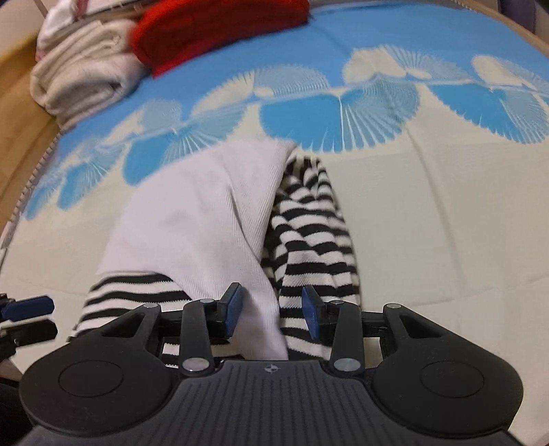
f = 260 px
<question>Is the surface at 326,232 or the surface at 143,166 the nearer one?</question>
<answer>surface at 326,232</answer>
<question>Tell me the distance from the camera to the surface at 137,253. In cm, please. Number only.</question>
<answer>17.8</answer>
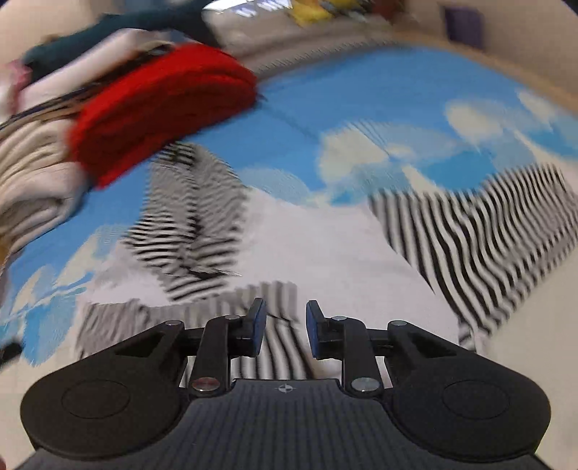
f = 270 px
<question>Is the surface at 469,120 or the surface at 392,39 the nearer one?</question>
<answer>surface at 469,120</answer>
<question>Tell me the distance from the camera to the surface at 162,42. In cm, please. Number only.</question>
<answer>58.6</answer>
